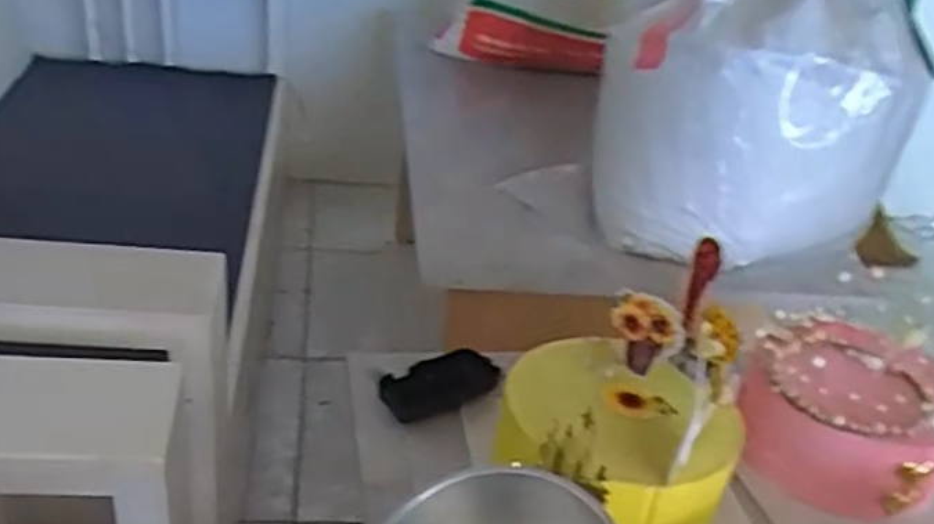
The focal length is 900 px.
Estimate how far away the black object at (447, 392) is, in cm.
79.6
